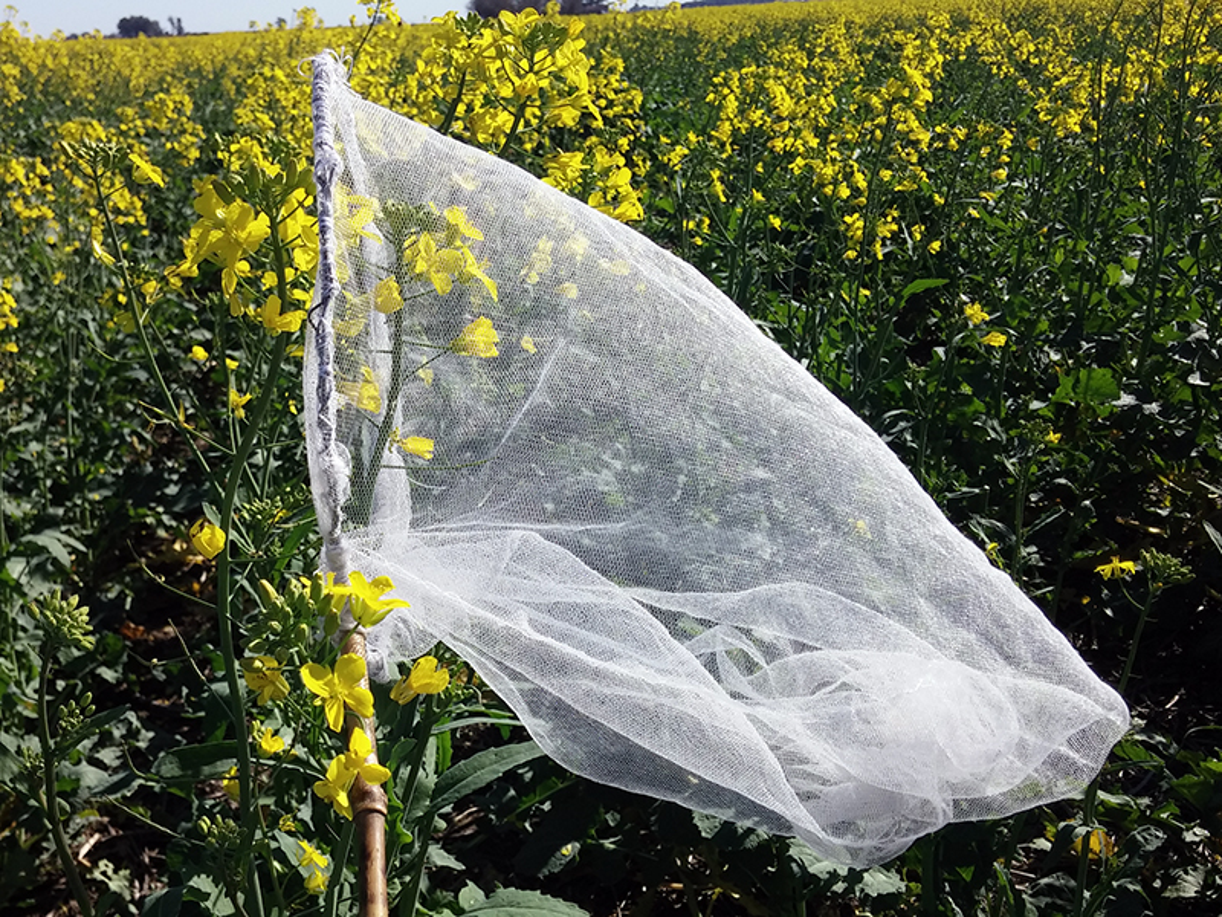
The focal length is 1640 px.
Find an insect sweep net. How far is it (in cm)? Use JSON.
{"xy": [654, 514], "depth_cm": 64.4}
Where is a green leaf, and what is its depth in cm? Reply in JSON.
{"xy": [480, 772], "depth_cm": 74.4}
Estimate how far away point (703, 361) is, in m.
0.659
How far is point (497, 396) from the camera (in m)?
0.645
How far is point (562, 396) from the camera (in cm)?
64.5
